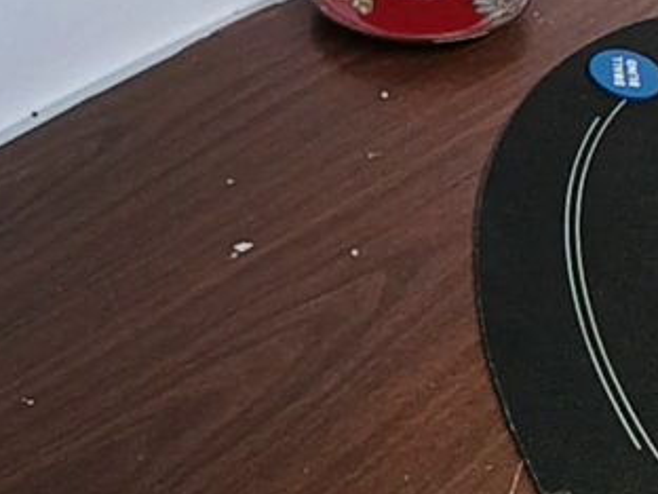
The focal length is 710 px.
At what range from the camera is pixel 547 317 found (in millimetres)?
309

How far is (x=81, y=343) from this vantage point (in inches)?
12.36

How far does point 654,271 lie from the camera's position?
320 millimetres

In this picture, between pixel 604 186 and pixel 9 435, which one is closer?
pixel 9 435

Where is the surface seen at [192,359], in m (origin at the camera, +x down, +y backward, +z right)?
(0.050, -0.307, -0.059)

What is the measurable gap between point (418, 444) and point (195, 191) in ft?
0.601

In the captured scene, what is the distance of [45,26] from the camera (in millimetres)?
420

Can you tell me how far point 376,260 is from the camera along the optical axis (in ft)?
1.109

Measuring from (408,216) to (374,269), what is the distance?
0.121 ft

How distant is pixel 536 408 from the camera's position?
280 mm

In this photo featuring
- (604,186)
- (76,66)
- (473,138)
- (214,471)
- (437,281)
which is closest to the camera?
(214,471)

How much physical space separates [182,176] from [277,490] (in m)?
0.189

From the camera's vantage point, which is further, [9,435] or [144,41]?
[144,41]

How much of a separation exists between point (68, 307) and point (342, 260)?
135mm

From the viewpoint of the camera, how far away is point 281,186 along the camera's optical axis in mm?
374

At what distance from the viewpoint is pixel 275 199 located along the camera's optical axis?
368mm

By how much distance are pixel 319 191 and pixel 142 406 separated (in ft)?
0.478

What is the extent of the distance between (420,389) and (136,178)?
0.199m

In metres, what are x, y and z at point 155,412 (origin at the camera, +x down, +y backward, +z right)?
(0.071, -0.290, -0.072)

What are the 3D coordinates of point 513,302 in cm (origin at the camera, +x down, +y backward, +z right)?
(2.6, -31.5, 8.4)

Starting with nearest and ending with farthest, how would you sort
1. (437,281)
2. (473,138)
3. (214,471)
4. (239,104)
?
1. (214,471)
2. (437,281)
3. (473,138)
4. (239,104)

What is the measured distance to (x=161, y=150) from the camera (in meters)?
0.399

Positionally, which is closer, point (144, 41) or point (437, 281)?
point (437, 281)
